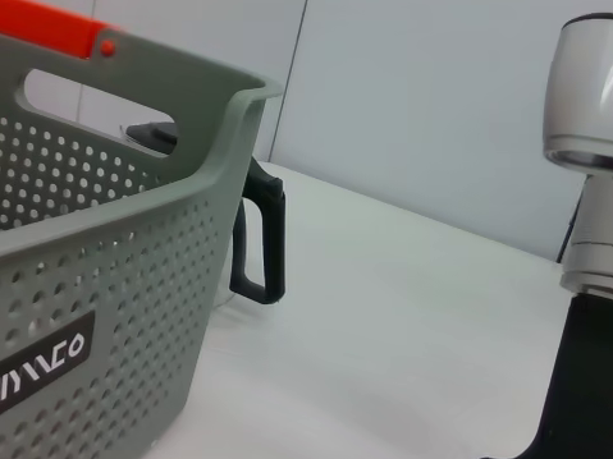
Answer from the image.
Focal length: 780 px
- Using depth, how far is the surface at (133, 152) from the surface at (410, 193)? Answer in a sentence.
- As the crow flies, the surface at (133, 152) to the surface at (410, 193) is 540 mm.
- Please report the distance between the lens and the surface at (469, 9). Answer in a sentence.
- The distance from the camera to the surface at (469, 9) comes out to 869 mm.
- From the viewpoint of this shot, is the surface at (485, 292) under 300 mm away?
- Nope
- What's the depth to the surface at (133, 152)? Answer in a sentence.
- The distance between the lens and the surface at (133, 152) is 453 mm.
